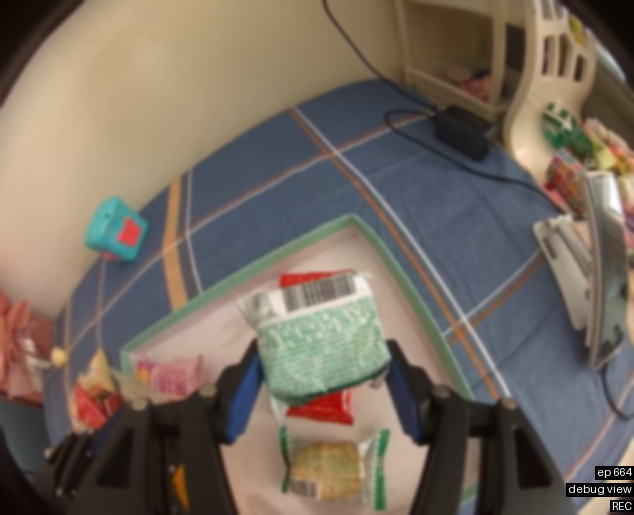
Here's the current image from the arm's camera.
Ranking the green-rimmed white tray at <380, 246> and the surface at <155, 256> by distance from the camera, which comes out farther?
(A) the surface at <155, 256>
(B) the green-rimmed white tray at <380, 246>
A
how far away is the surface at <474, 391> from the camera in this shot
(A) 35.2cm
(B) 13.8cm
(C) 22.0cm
B
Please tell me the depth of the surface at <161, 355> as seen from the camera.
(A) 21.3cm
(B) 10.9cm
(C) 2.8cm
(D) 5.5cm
A
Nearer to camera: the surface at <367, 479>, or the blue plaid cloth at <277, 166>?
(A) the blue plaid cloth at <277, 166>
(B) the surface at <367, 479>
B
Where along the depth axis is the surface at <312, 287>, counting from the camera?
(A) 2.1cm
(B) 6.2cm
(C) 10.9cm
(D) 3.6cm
C
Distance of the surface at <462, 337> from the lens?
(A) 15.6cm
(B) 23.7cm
A
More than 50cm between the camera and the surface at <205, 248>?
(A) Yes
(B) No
B
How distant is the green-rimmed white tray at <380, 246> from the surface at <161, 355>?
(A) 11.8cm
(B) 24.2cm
B
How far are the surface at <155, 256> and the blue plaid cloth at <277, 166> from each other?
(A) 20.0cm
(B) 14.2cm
A
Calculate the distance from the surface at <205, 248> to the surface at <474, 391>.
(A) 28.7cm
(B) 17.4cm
A
